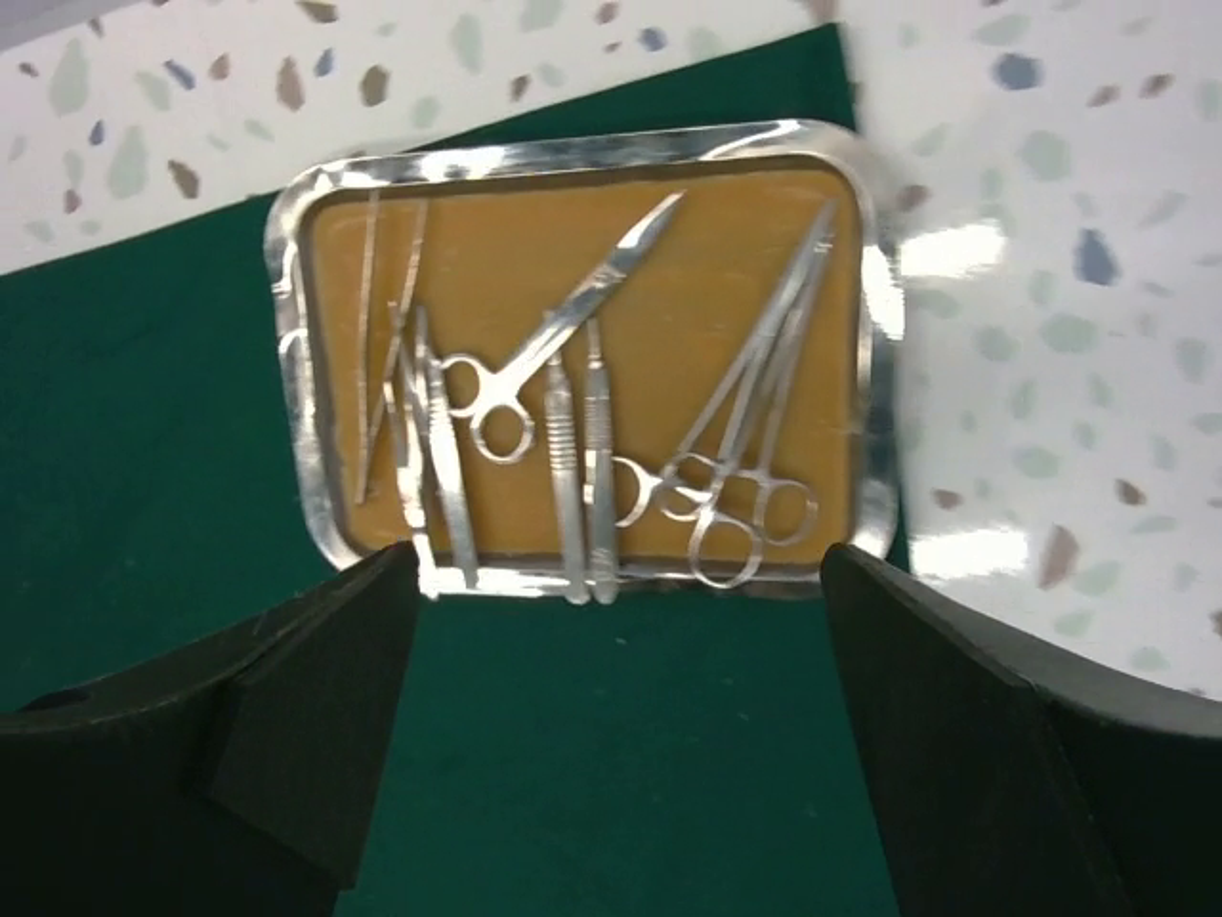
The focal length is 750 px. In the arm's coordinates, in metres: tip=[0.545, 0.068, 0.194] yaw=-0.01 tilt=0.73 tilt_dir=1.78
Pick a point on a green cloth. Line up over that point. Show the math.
Green cloth: at (642, 755)
Going straight down, the gripper lands at: (701, 445)
Offset right in the picture ≈ -0.026 m
Offset up in the picture ≈ -0.148 m
Picture right, in the arm's axes = (cos(yaw), sin(yaw)) = (cos(-0.01), sin(-0.01)) = (1.000, -0.010)
Picture up, in the arm's axes = (-sin(yaw), cos(yaw)) = (0.010, 1.000)
Move = offset right · picture right + offset up · picture up = -0.026 · (1.000, -0.010) + (-0.148) · (0.010, 1.000) = (-0.027, -0.148) m
Target = tip + move = (0.545, 0.068) + (-0.027, -0.148) = (0.518, -0.080) m
Distance to move = √((-0.027)² + (-0.148)²) = 0.150 m
Already lined up (within 0.02 m)? 0.150 ≥ 0.02, so no
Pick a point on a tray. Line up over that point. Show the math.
Tray: at (524, 214)
Going straight down, the gripper lands at: (701, 445)
Offset right in the picture ≈ -0.074 m
Offset up in the picture ≈ 0.094 m
Picture right, in the arm's axes = (cos(yaw), sin(yaw)) = (cos(-0.01), sin(-0.01)) = (1.000, -0.010)
Picture up, in the arm's axes = (-sin(yaw), cos(yaw)) = (0.010, 1.000)
Move = offset right · picture right + offset up · picture up = -0.074 · (1.000, -0.010) + 0.094 · (0.010, 1.000) = (-0.073, 0.095) m
Target = tip + move = (0.545, 0.068) + (-0.073, 0.095) = (0.472, 0.163) m
Distance to move = √((-0.073)² + 0.095²) = 0.120 m
Already lined up (within 0.02 m)? 0.120 ≥ 0.02, so no
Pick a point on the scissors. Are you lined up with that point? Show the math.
Scissors: at (499, 390)
Going straight down, the gripper lands at: (701, 445)
Offset right in the picture ≈ -0.087 m
Offset up in the picture ≈ 0.022 m
Picture right, in the arm's axes = (cos(yaw), sin(yaw)) = (cos(-0.01), sin(-0.01)) = (1.000, -0.010)
Picture up, in the arm's axes = (-sin(yaw), cos(yaw)) = (0.010, 1.000)
Move = offset right · picture right + offset up · picture up = -0.087 · (1.000, -0.010) + 0.022 · (0.010, 1.000) = (-0.087, 0.023) m
Target = tip + move = (0.545, 0.068) + (-0.087, 0.023) = (0.458, 0.091) m
Distance to move = √((-0.087)² + 0.023²) = 0.090 m
Lined up (within 0.02 m)? 0.090 ≥ 0.02, so no
